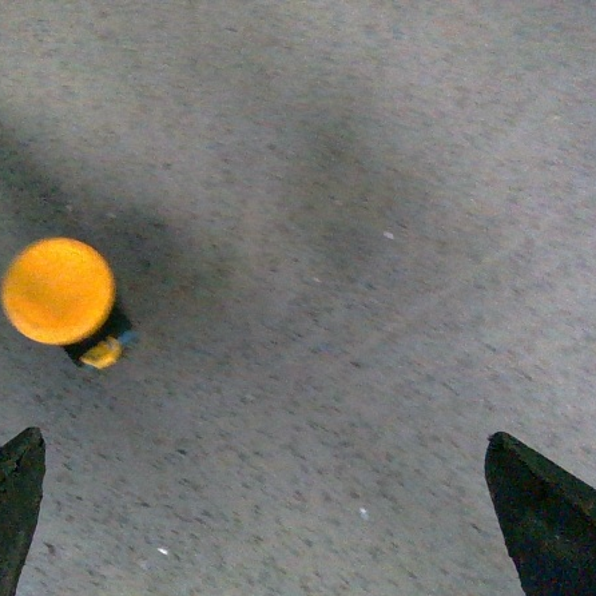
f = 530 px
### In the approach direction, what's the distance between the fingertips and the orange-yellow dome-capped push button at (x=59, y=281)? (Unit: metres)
roughly 0.086 metres

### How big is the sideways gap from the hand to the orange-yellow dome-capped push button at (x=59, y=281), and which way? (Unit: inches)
left 2.5 inches

